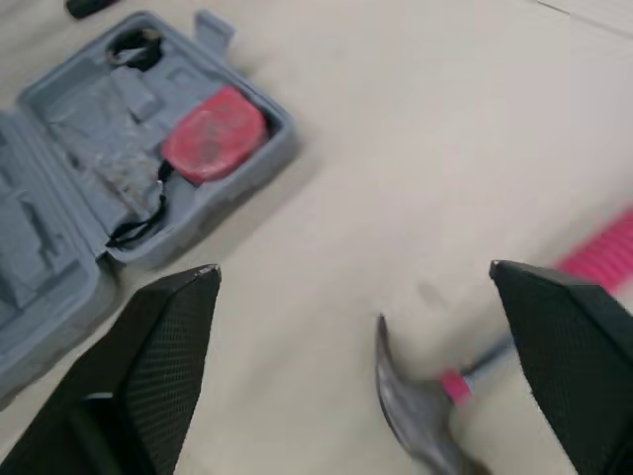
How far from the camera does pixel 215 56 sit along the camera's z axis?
0.838ft

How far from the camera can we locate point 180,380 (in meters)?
0.07

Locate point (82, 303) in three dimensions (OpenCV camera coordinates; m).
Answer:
(-0.114, 0.032, 0.187)

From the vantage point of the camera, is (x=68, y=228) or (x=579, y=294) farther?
(x=68, y=228)

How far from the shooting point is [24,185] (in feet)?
0.79

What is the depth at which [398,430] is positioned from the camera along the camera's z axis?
14.3cm

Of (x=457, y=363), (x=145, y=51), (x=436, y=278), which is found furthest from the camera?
(x=145, y=51)

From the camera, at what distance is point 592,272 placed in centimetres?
15.2

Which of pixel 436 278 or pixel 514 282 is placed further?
pixel 436 278

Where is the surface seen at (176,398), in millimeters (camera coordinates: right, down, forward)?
(-26, 30, 72)

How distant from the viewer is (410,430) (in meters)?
0.14

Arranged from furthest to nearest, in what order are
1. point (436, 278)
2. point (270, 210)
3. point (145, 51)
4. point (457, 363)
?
point (145, 51) → point (270, 210) → point (436, 278) → point (457, 363)

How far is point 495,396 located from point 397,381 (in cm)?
3.6

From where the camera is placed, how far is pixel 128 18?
0.982 feet

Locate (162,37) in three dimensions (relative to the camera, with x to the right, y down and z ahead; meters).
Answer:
(-0.117, -0.149, 0.292)

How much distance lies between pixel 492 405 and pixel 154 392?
126mm

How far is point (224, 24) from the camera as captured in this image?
0.822ft

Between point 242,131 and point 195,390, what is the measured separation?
0.17m

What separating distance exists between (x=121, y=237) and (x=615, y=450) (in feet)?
0.71

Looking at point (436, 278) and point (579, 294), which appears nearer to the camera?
point (579, 294)

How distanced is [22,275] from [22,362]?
0.05 m

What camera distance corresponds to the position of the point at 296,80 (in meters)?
0.26

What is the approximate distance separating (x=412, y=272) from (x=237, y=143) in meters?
0.12
